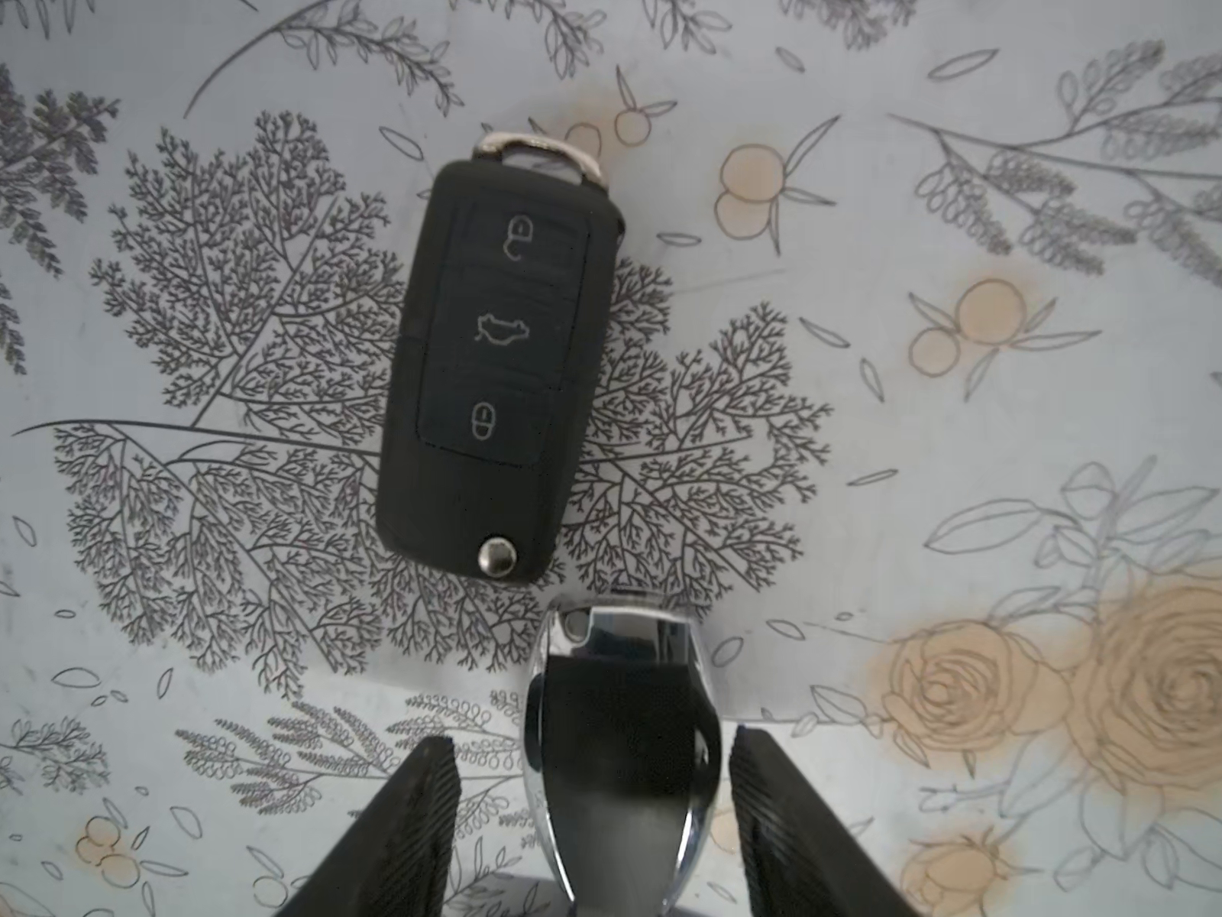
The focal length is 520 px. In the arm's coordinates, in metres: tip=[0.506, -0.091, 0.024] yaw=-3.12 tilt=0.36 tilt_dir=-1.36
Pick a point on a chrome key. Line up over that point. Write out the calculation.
Chrome key: pixel (626, 716)
Where the gripper would land: (586, 753)
Offset right in the image ≈ 0.007 m
Offset up in the image ≈ 0.013 m
Image right, in the arm's axes = (cos(yaw), sin(yaw)) = (cos(-3.12), sin(-3.12)) = (-1.000, -0.022)
Image up, in the arm's axes = (-sin(yaw), cos(yaw)) = (0.022, -1.000)
Move = offset right × image right + offset up × image up = 0.007 × (-1.000, -0.022) + 0.013 × (0.022, -1.000) = (-0.007, -0.013) m
New position = tip + move = (0.506, -0.091) + (-0.007, -0.013) = (0.499, -0.104) m
Distance to move = √((-0.007)² + (-0.013)²) = 0.015 m
Lined up before the move (within 0.02 m)? 0.015 < 0.02, so yes
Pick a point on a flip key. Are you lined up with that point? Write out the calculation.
Flip key: pixel (495, 366)
Where the gripper would land: (586, 753)
Offset right in the image ≈ -0.014 m
Offset up in the image ≈ 0.066 m
Image right, in the arm's axes = (cos(yaw), sin(yaw)) = (cos(-3.12), sin(-3.12)) = (-1.000, -0.022)
Image up, in the arm's axes = (-sin(yaw), cos(yaw)) = (0.022, -1.000)
Move = offset right × image right + offset up × image up = -0.014 × (-1.000, -0.022) + 0.066 × (0.022, -1.000) = (0.015, -0.066) m
New position = tip + move = (0.506, -0.091) + (0.015, -0.066) = (0.521, -0.157) m
Distance to move = √(0.015² + (-0.066)²) = 0.068 m
Lined up (within 0.02 m)? 0.068 ≥ 0.02, so no
